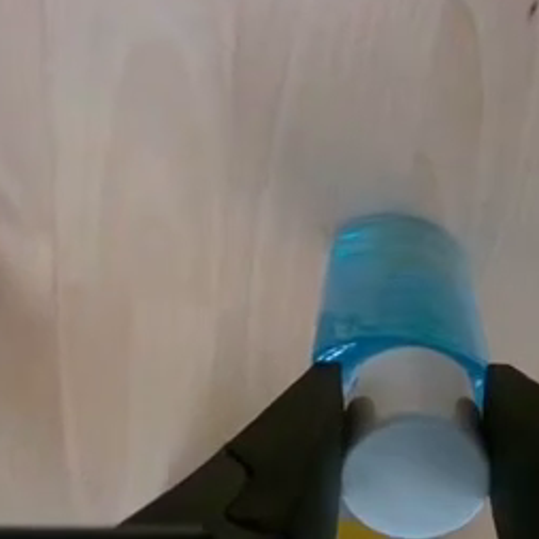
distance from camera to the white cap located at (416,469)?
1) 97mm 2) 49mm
1
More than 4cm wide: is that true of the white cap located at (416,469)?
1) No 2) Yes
1
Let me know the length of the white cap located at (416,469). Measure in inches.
1.1in.
